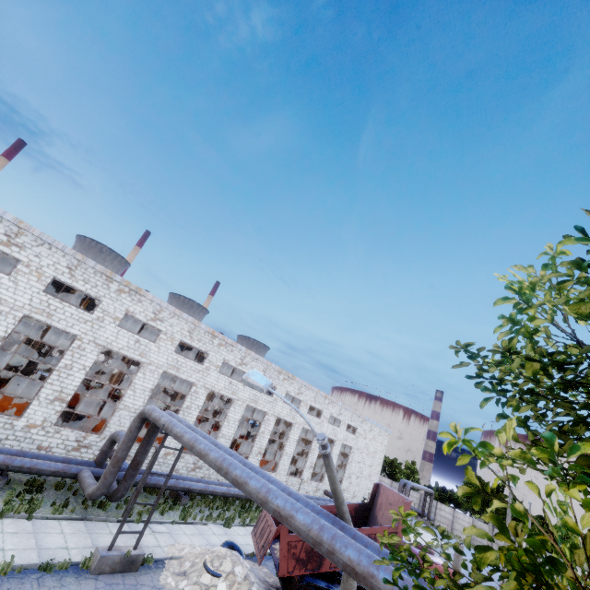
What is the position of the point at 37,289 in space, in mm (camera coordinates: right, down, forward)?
(-14862, -292, 17016)

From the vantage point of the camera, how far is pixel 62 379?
17.8 meters

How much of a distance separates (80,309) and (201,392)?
35.7 feet

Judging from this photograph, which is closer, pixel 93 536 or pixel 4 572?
pixel 4 572

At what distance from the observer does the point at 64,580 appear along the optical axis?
382 inches

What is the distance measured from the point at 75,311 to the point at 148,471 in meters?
11.7

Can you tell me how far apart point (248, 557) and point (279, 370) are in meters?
15.9

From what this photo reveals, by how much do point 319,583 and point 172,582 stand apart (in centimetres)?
616

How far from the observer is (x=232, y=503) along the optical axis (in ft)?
72.8

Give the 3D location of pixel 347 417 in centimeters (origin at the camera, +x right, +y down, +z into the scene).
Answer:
(702, 1646, 3975)

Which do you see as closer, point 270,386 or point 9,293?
point 270,386

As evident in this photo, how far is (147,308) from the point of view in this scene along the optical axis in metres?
21.4

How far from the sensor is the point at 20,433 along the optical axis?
54.2 ft

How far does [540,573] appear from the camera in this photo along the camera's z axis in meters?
1.42

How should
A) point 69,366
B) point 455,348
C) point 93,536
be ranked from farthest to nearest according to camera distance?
point 69,366
point 93,536
point 455,348

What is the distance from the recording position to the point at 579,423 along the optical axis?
268 cm

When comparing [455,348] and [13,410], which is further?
[13,410]

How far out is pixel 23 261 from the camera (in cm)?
1658

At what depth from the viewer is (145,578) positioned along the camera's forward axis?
11258 millimetres

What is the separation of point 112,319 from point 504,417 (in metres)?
22.0

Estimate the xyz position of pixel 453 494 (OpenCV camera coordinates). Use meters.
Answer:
(30.00, 37.87, 55.97)

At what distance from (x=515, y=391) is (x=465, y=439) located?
1900 millimetres

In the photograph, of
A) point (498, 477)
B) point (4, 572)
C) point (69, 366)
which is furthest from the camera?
point (69, 366)
